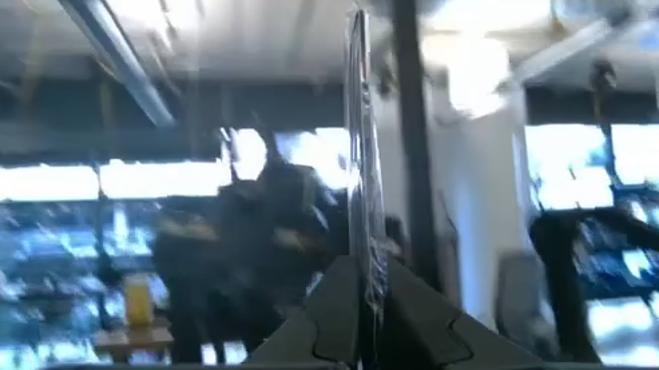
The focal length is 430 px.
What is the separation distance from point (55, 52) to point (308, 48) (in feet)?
7.401

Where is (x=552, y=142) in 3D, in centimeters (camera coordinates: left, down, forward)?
(-238.9, -45.6, 462.8)

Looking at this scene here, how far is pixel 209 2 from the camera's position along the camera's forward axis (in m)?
3.388

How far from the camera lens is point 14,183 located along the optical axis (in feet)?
12.720

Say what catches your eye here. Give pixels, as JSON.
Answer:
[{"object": "slim silver-grey stick", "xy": [357, 156]}]

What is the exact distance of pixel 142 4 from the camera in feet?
10.614

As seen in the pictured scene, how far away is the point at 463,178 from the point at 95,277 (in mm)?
3572

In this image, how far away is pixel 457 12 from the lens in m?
3.621

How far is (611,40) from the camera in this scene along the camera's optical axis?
13.211ft

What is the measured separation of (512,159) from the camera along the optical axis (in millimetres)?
4476

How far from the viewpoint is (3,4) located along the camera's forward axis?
10.998ft

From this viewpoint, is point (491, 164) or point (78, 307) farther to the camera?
point (491, 164)

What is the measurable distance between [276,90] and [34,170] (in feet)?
7.667

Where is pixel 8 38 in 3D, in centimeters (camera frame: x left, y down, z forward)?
(271.6, -124.3, 367.3)

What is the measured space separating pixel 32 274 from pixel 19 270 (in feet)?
0.412

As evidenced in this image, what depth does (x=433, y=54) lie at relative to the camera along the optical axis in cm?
408.1

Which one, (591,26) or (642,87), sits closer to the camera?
(591,26)

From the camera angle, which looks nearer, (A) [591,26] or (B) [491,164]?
(A) [591,26]
